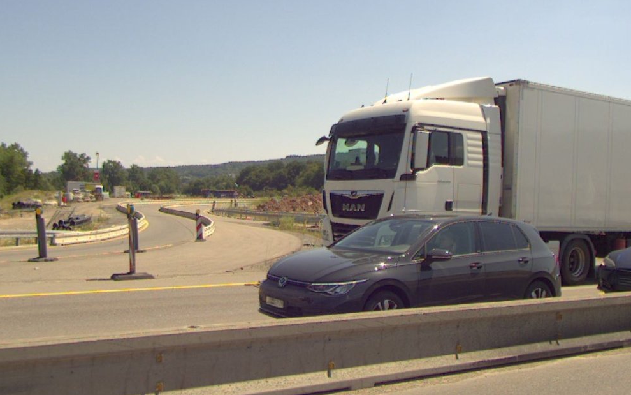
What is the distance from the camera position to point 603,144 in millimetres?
14277

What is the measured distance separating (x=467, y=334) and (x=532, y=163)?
7.53m

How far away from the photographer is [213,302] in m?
9.34

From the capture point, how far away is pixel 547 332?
689cm

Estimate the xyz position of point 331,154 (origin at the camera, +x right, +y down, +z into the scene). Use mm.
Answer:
(307, -865, 13257)

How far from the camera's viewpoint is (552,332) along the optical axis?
6.80 m

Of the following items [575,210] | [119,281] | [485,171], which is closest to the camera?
[119,281]

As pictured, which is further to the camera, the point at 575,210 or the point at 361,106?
the point at 575,210

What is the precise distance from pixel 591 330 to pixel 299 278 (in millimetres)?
3347

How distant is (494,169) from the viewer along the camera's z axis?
488 inches

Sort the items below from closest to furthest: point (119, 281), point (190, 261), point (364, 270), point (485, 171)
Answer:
point (364, 270) < point (119, 281) < point (485, 171) < point (190, 261)

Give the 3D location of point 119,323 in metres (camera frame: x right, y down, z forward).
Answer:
(-2.40, 1.48, 7.50)

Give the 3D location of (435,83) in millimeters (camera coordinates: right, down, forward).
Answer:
(2401, -2224, 13057)

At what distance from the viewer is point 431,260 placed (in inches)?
289

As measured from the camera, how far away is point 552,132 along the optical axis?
1325 centimetres

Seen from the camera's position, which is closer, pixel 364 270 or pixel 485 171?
pixel 364 270

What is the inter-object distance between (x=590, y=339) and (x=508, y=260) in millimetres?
1422

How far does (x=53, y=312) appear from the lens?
8.10m

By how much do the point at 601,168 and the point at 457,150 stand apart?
440cm

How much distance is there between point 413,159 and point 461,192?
4.35 ft

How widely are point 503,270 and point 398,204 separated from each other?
340 centimetres

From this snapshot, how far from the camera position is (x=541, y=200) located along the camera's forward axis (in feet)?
42.9
